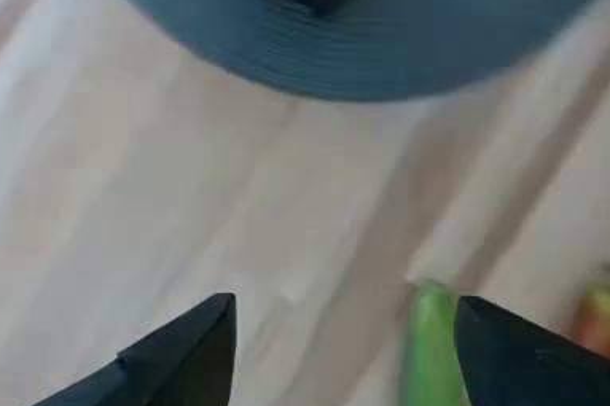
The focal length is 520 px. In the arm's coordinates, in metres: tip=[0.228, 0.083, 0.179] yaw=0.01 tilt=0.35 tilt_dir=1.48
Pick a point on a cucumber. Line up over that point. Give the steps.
Cucumber: pixel (429, 402)
Going straight down, the gripper lands at: (316, 264)
Error right in the picture ≈ 0.060 m
Error up in the picture ≈ -0.073 m
Picture right, in the arm's axes = (cos(yaw), sin(yaw)) = (cos(0.01), sin(0.01)) = (1.000, 0.010)
Picture up, in the arm's axes = (-sin(yaw), cos(yaw)) = (-0.010, 1.000)
Move = error right · picture right + error up · picture up = 0.060 · (1.000, 0.010) + (-0.073) · (-0.010, 1.000) = (0.061, -0.072) m
Goal = tip + move = (0.228, 0.083) + (0.061, -0.072) = (0.289, 0.011) m
Distance to move = √(0.061² + (-0.072)²) = 0.094 m
Already lined up (within 0.02 m)? 0.094 ≥ 0.02, so no
